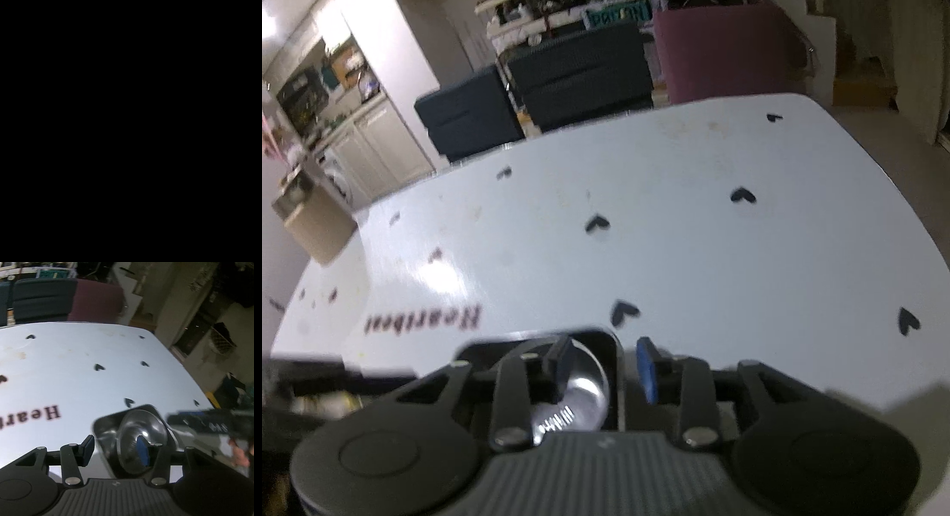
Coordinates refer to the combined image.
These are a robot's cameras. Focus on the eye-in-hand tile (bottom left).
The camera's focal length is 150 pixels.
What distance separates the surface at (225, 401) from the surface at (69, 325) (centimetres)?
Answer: 174.0 cm
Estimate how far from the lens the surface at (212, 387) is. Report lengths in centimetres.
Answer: 191.8 cm
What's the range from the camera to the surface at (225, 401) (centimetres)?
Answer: 145.3 cm
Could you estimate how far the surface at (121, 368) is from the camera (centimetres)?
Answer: 37.4 cm
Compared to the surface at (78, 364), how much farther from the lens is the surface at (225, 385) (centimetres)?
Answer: 111.9 cm
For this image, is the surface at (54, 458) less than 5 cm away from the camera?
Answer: no
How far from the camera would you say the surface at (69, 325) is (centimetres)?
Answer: 42.5 cm
